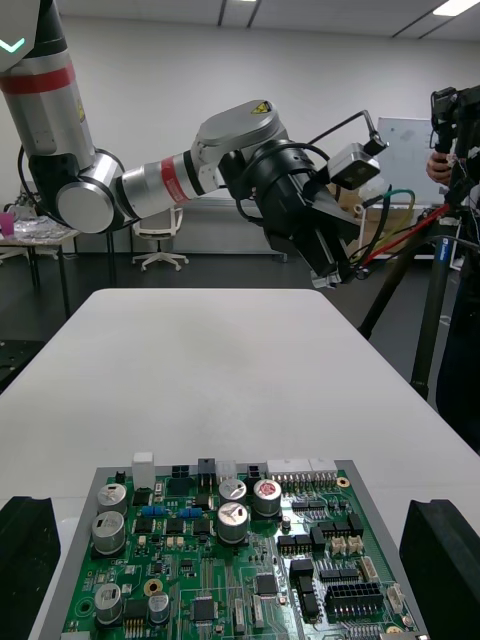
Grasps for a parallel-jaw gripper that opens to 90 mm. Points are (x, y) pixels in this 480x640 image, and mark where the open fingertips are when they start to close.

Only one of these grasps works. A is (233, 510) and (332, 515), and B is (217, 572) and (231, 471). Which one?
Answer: B

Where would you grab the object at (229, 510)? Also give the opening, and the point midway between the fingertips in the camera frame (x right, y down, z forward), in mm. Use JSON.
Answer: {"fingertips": [[229, 476], [231, 565]], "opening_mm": 67, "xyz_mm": [-2, 122, 244]}

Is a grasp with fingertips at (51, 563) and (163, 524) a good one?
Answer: Yes

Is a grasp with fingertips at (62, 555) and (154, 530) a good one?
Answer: Yes

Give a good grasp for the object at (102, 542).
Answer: [[76, 554], [141, 526]]

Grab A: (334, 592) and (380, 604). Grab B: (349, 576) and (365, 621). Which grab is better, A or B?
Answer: B

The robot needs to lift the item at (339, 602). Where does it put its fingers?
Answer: [[342, 569], [364, 632]]

